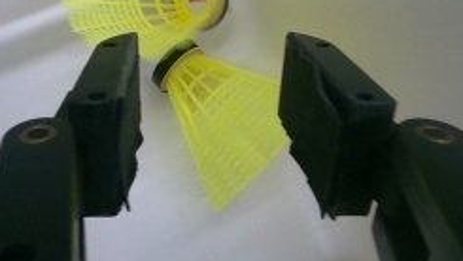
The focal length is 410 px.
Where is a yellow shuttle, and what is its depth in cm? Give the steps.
Location: (222, 120)
Edges: (208, 57), (256, 174)
Apparent span = sqrt((256 - 208)**2 + (174 - 57)**2) = 126 px
True span ~ 5.3 cm
Distance from the camera = focal length * true span / apparent span = 410 * 5.3 / 126 = 17.2 cm
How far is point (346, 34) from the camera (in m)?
0.228
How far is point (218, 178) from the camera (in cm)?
16.7
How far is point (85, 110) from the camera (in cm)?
7.7
